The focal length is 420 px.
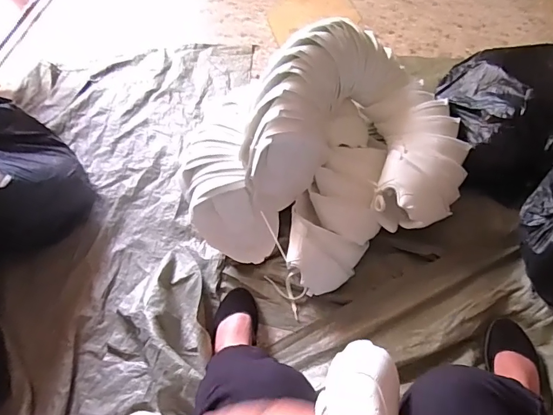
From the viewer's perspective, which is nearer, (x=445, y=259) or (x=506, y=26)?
(x=445, y=259)

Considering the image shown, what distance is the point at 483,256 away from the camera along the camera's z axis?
0.88 m

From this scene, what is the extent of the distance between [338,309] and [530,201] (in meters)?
0.43

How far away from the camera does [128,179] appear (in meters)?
1.17

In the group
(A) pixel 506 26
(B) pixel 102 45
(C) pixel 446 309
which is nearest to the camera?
(C) pixel 446 309

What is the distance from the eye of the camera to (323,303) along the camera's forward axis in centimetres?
89.2

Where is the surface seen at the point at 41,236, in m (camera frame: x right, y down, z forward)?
(-0.535, 0.066, 1.045)

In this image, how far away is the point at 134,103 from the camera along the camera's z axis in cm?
132.7

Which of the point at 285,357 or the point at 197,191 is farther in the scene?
the point at 197,191

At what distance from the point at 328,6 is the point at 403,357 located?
1.22 meters

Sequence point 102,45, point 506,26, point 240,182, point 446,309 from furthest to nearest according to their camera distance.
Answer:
point 102,45
point 506,26
point 240,182
point 446,309

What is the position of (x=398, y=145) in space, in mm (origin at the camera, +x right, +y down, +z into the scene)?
(265, -133, 888)

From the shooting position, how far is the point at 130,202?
3.683ft

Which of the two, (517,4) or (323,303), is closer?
(323,303)

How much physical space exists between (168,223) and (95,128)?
1.418ft

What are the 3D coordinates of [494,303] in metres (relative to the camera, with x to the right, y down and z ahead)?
(0.434, 0.191, 0.800)

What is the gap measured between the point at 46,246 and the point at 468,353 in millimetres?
967

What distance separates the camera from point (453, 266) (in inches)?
34.05

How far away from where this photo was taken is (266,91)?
876 millimetres

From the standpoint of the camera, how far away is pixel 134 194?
1.14m

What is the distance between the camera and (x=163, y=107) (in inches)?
51.32

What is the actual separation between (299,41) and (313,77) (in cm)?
8.0

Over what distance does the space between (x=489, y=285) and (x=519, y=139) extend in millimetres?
333
